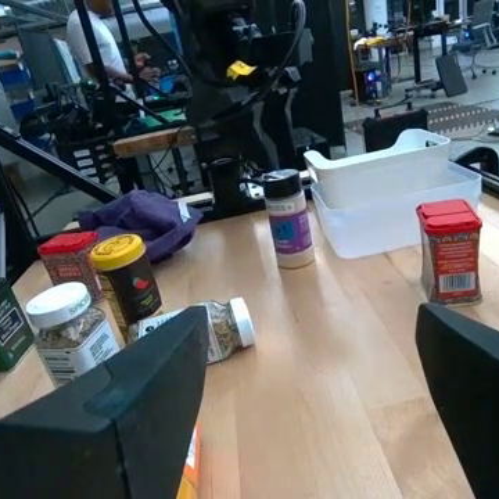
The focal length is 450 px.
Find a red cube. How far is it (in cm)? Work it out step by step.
Location: (447, 250)
Edges: (447, 200), (456, 304)
Apparent span = sqrt((456 - 447)^2 + (304 - 200)^2) = 104 px
Actual span ≈ 9.8 cm
Depth = focal length * actual span / apparent span = 450 * 9.8 / 104 = 42.4 cm
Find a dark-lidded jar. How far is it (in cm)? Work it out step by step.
Location: (289, 215)
Edges: (279, 171), (299, 266)
Apparent span = sqrt((299 - 279)^2 + (266 - 171)^2) = 97 px
Actual span ≈ 11.9 cm
Depth = focal length * actual span / apparent span = 450 * 11.9 / 97 = 55.2 cm
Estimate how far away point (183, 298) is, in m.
0.531
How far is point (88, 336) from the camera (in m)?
0.345
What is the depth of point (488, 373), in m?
0.076
